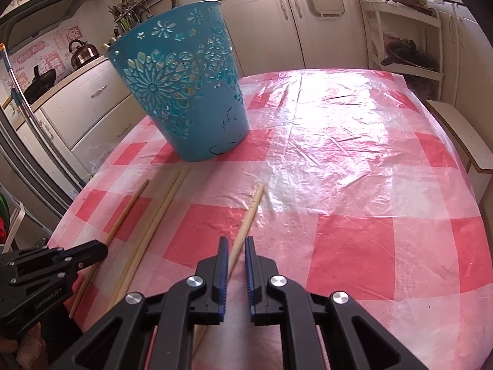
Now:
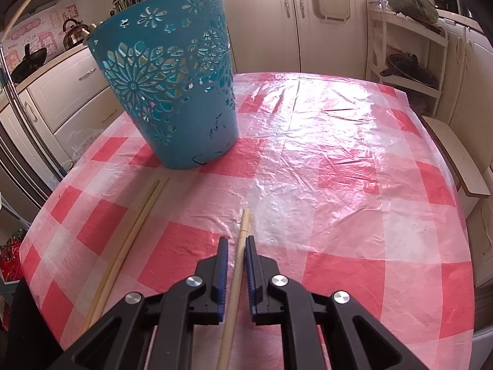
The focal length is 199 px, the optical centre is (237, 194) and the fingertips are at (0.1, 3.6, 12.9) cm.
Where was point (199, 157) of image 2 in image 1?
[215, 147]
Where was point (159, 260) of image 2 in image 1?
[183, 237]
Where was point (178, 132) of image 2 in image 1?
[195, 126]
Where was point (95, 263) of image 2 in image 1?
[121, 249]
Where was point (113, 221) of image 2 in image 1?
[138, 211]
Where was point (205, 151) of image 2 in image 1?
[220, 142]
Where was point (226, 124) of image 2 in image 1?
[236, 117]
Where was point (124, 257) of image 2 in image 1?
[150, 238]
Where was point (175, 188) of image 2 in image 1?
[195, 177]
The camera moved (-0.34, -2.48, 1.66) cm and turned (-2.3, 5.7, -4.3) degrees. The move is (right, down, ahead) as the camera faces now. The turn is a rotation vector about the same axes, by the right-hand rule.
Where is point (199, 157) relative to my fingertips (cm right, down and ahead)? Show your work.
Match in image 1: (215, 147)
Lens distortion: small
With the camera's turn undone = (215, 147) rotated by (2.3, -5.7, 4.3) degrees = (198, 135)
Disparity in y = 135 - 157 = -22 px
Pixels from centre = 135 - 194 = -59 px
Depth = (focal length · move down - pixels from centre · move ahead) / disparity = (199 · (-2.48) - (-59) · 1.66) / (-22) = (-493.52 - (-97.94)) / (-22) = -395.58 / (-22) = 18.0 cm
Right of the camera ≈ -3.5 cm
Down from the camera ≈ -3.5 cm
From the fingertips = (right, down, depth) - fingertips = (-3.5, -3.5, 18.0) - (0.1, 3.6, 12.9) = (-3.6, -7.1, 5.1) cm
Between the fingers? no
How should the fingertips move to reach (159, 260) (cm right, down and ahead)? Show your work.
Match in image 1: (183, 237)
Lens distortion: too large to triangulate
Estimated depth ≈ 13.4 cm
Right of the camera ≈ -5.8 cm
Down from the camera ≈ 4.9 cm
From the fingertips = (right, down, depth) - fingertips = (-5.8, 4.9, 13.4) - (0.1, 3.6, 12.9) = (-5.9, 1.3, 0.5) cm
Between the fingers? no
